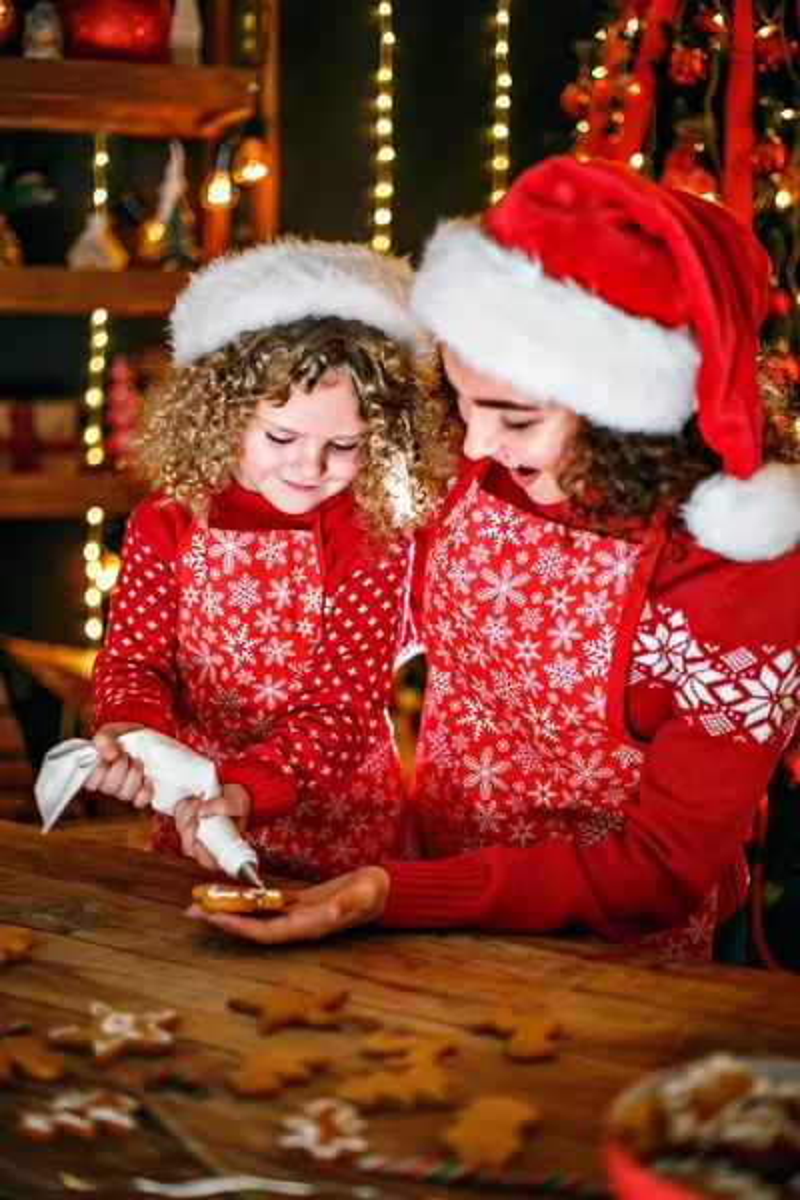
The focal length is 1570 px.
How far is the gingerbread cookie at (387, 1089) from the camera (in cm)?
128.6
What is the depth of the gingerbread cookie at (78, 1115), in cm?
126.7
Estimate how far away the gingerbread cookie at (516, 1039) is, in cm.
140.9
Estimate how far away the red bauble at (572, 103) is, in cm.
388.7
